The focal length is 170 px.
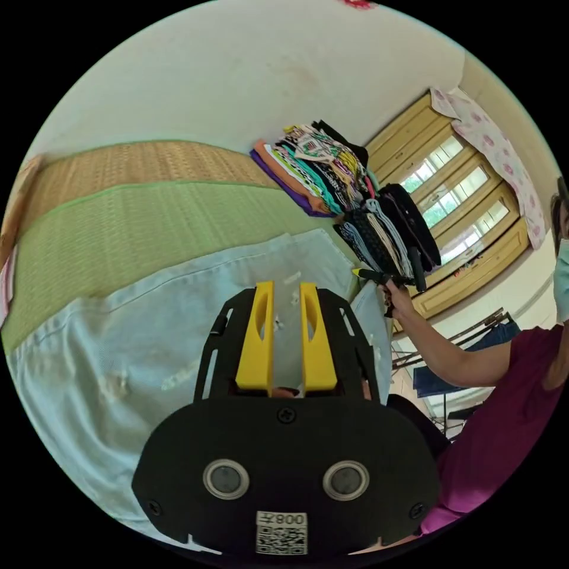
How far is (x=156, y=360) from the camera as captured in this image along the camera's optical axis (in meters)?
0.194

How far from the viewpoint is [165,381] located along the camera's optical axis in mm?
188

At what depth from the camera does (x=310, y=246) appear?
0.635 metres

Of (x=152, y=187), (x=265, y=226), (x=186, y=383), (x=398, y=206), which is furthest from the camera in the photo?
(x=398, y=206)

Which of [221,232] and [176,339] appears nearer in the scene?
[176,339]

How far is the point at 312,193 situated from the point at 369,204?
327 millimetres

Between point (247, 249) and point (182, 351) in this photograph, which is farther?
point (247, 249)

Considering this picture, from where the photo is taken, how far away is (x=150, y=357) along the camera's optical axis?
0.190 metres

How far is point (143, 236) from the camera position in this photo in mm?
267

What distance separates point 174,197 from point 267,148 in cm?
73.4

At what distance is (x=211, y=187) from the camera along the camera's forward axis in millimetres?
474

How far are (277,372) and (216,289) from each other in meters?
0.206

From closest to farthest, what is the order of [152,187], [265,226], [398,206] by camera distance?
[152,187]
[265,226]
[398,206]

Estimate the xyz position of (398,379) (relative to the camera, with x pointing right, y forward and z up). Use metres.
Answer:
(1.667, 1.977, -1.328)

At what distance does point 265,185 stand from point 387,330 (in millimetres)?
890

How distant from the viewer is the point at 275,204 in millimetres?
668

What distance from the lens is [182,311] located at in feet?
0.842

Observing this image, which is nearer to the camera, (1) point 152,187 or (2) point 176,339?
(2) point 176,339

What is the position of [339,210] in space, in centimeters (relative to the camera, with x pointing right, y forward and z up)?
(34.0, 98.5, 52.3)

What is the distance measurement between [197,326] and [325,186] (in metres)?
0.828

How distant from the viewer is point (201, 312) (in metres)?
0.279

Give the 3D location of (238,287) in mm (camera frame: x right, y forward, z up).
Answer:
(-105, 354, 7)

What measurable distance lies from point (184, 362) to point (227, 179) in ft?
2.124
